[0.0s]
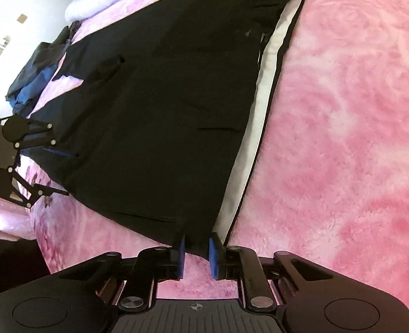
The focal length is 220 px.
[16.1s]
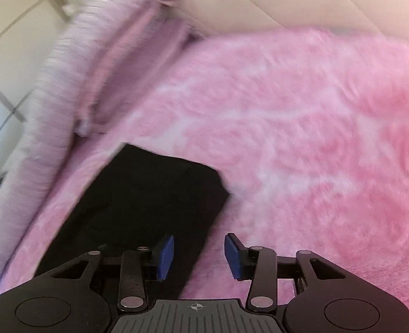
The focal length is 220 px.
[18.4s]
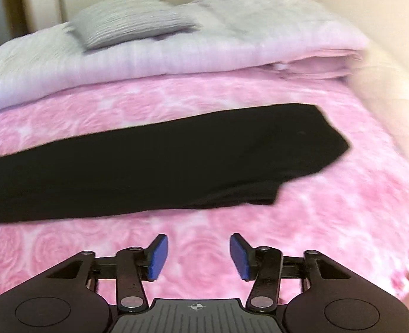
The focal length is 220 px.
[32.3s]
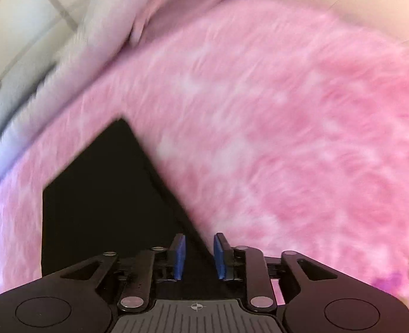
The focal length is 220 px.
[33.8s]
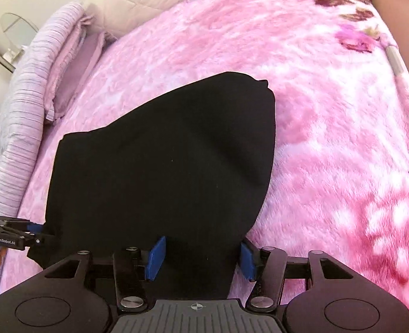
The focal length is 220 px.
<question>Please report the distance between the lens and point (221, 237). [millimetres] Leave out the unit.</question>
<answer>132</answer>
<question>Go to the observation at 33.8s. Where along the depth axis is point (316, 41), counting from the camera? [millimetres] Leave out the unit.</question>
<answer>195</answer>
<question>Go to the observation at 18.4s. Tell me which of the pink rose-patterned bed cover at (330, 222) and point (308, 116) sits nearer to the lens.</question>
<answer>pink rose-patterned bed cover at (330, 222)</answer>
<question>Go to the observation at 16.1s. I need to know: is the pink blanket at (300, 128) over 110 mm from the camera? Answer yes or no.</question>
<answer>yes</answer>
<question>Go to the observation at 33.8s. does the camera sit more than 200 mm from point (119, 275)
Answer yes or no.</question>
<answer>no</answer>
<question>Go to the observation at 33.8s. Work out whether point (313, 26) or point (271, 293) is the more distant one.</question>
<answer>point (313, 26)</answer>
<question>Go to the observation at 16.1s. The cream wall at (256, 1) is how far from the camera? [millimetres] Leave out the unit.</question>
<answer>381</answer>
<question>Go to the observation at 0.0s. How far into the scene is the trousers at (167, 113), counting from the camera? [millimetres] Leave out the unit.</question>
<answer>269</answer>
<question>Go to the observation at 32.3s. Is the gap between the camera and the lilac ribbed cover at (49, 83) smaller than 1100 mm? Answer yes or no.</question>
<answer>yes</answer>
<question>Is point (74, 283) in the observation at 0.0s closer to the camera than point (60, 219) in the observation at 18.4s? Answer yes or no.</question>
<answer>yes</answer>
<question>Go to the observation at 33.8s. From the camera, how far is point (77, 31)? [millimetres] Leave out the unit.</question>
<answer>593</answer>
